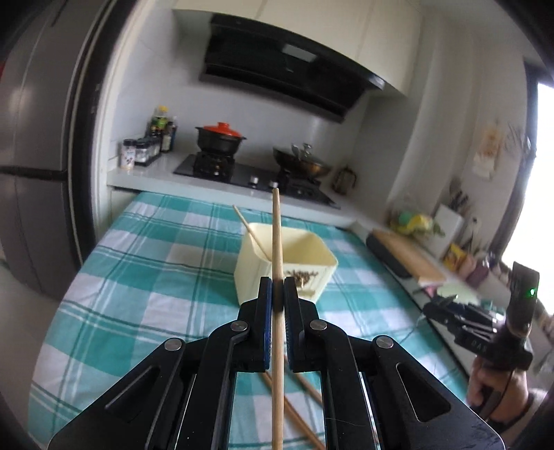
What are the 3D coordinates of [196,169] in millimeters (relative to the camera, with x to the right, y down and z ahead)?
(-343, -264, 868)

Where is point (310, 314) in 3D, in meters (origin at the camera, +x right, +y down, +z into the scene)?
(0.016, 0.040, 0.094)

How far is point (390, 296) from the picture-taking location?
0.555m

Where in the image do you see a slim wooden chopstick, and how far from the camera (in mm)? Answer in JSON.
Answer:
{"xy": [277, 277], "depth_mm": 128}

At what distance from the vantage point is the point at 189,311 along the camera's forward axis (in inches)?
13.07

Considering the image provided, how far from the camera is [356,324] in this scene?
42.1 centimetres

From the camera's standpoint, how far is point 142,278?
1.146 feet

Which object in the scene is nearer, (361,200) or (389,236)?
(389,236)

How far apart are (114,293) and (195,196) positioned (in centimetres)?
47.8

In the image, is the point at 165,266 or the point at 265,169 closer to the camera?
the point at 165,266

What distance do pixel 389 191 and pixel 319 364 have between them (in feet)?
3.713

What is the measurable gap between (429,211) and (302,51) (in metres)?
1.021

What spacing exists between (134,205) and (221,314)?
1.525 ft

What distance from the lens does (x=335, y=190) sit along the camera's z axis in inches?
53.46

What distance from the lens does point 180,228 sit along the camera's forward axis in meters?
0.549

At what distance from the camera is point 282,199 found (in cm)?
85.1

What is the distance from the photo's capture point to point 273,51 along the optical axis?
0.794 m

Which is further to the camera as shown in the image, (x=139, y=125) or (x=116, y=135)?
(x=139, y=125)
